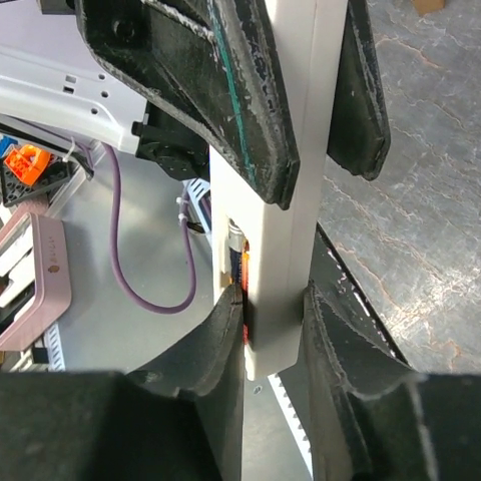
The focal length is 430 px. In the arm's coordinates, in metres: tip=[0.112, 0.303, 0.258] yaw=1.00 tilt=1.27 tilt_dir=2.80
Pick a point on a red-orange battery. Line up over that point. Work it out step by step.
Red-orange battery: at (246, 273)
Spot straight below the gripper: (462, 340)
Error right in the image ≈ 0.005 m (as if seen from straight overhead; perspective puts the point's pixel left of the landing spot)
Error up in the image ≈ 0.001 m
Image right, in the arm's axes = (cos(yaw), sin(yaw)) = (cos(1.00), sin(1.00)) = (0.540, 0.841)
Image up, in the arm's axes = (-sin(yaw), cos(yaw)) = (-0.841, 0.540)
Move = error right × image right + error up × image up = 0.005 × (0.540, 0.841) + 0.001 × (-0.841, 0.540) = (0.002, 0.005) m
New position = tip + move = (0.112, 0.303) + (0.002, 0.005) = (0.114, 0.308) m
Distance to move = √(0.002² + 0.005²) = 0.005 m
Lined up before the move (within 0.02 m)? 0.005 < 0.02, so yes
